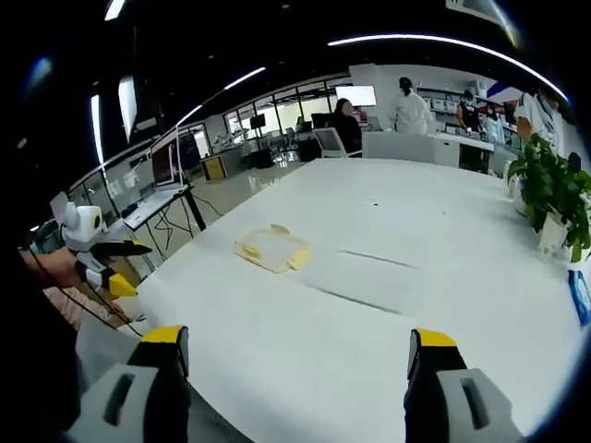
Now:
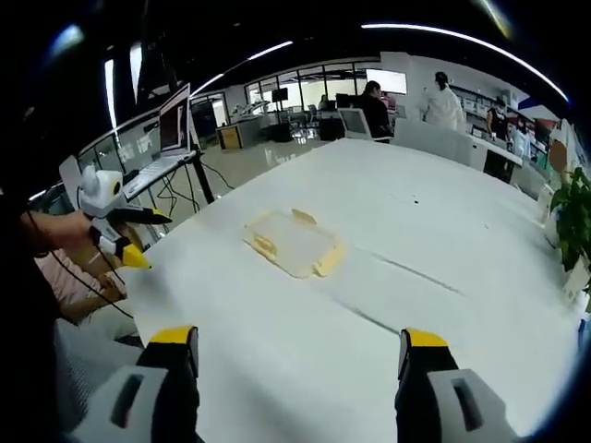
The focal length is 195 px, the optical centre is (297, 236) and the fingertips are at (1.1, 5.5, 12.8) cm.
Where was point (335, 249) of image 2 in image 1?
[305, 250]
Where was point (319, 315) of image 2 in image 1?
[295, 296]
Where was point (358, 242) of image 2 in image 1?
[324, 242]
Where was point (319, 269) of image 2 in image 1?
[293, 264]
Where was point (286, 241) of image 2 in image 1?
[267, 248]
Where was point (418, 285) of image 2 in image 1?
[375, 267]
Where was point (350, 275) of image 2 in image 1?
[317, 266]
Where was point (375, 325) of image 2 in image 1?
[342, 299]
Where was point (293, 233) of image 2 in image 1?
[272, 242]
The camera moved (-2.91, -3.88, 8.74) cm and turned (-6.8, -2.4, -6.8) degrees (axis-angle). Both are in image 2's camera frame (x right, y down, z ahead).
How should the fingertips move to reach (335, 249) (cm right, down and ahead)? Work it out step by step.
In image 1: (305, 250)
Lens distortion: small
With the camera's turn undone = (305, 250) rotated by (6.8, 2.4, 6.8) degrees = (313, 228)
Shift in x = 313 − 335 = -22 px
Pixels from centre = 313 − 297 = 16 px
Depth = (focal length × move right − pixels from centre × move ahead) / shift = (195 × (-2.91) − 16 × 8.74) / (-22) = (-567.45 − 139.84) / (-22) = -707.29 / (-22) = 32.1 cm
Right of the camera ≈ 6.4 cm
Down from the camera ≈ 2.3 cm
From the fingertips = (right, down, depth) − fingertips = (6.4, 2.3, 32.1) − (1.1, 5.5, 12.8) = (5.3, -3.2, 19.3) cm
If I closed now, would that point be between the fingertips? no
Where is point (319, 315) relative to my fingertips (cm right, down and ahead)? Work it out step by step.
In image 1: (295, 296)
Lens distortion: small
With the camera's turn undone = (295, 296) rotated by (6.8, 2.4, 6.8) degrees = (298, 271)
Shift in y = 271 − 315 = -44 px
Pixels from centre = 271 − 236 = 35 px
Depth = (focal length × move down − pixels from centre × move ahead) / shift = (195 × (-3.88) − 35 × 8.74) / (-44) = (-756.6 − 305.9) / (-44) = -1062.5 / (-44) = 24.1 cm
Right of the camera ≈ 3.0 cm
Down from the camera ≈ 10.4 cm
From the fingertips = (right, down, depth) − fingertips = (3.0, 10.4, 24.1) − (1.1, 5.5, 12.8) = (1.9, 4.9, 11.3) cm
If I closed now, would that point be between the fingertips? no
